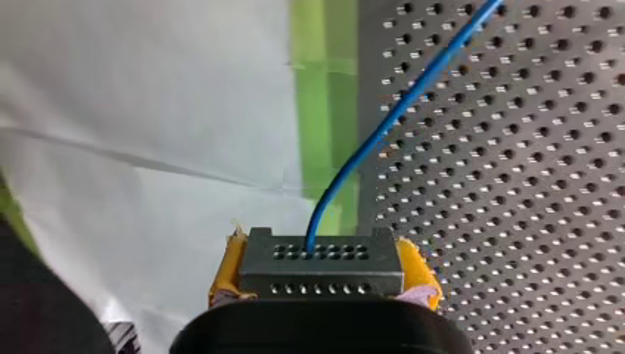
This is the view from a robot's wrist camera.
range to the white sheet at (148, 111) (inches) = 16.3
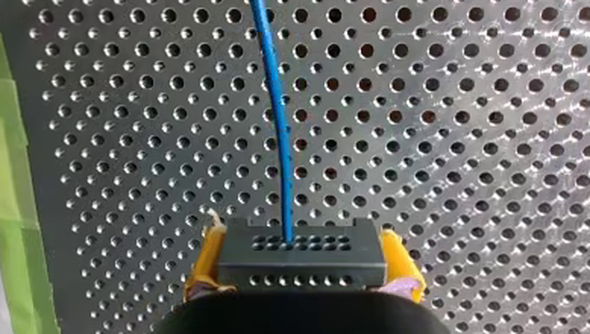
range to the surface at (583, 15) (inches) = 10.2
